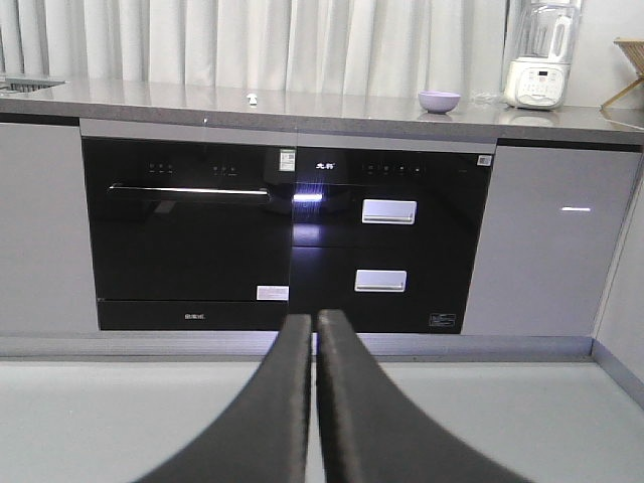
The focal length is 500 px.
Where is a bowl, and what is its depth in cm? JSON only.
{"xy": [437, 101], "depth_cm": 153.5}
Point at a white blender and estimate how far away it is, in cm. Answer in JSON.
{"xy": [539, 67], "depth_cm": 175.4}
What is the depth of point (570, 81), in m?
2.035
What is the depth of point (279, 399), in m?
0.080
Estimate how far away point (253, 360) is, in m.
1.658
